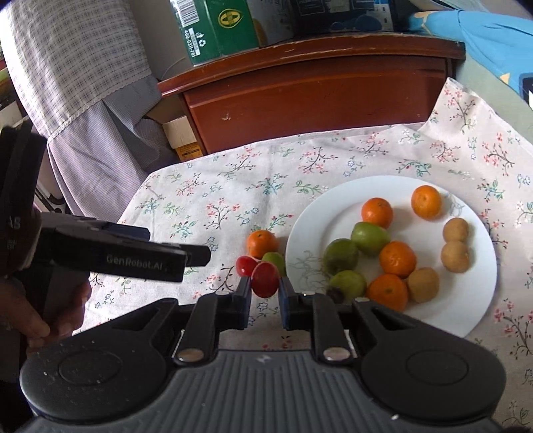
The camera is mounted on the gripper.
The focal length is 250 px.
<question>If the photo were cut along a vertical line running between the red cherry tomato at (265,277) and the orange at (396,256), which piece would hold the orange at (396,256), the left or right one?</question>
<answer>right</answer>
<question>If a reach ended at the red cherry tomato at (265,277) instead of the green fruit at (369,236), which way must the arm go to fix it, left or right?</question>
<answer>right</answer>
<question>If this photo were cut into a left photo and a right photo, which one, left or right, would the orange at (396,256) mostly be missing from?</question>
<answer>left</answer>
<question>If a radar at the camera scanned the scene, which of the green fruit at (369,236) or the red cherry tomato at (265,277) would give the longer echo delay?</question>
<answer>the green fruit</answer>
